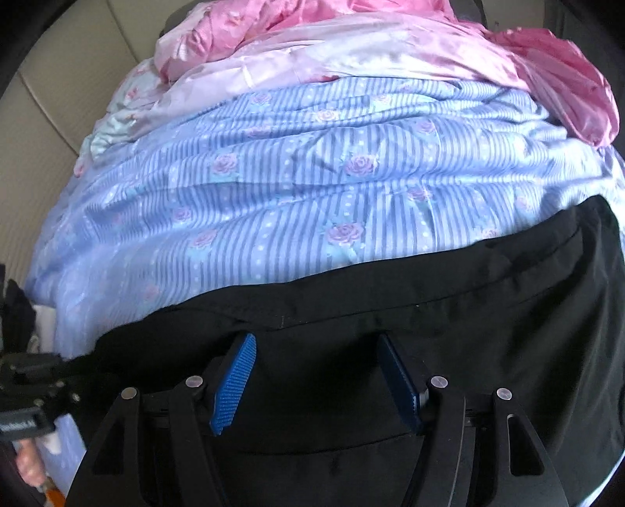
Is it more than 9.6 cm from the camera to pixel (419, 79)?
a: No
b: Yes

b

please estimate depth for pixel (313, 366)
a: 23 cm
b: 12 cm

b

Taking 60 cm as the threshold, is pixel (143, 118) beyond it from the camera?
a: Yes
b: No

b

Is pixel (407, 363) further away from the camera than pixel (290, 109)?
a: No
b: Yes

a

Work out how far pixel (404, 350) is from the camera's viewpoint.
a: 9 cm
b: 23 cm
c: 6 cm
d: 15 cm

a

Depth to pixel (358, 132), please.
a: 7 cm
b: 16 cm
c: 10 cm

b

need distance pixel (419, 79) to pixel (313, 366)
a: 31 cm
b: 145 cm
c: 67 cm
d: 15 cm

a

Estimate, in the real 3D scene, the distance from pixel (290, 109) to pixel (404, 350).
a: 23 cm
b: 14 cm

a

